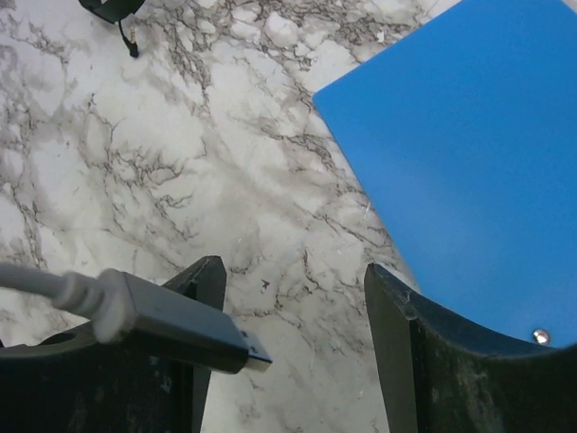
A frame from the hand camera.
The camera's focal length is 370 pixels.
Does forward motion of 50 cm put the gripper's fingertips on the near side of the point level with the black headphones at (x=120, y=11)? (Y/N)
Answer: N.
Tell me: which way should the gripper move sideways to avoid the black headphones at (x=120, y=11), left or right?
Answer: Right.
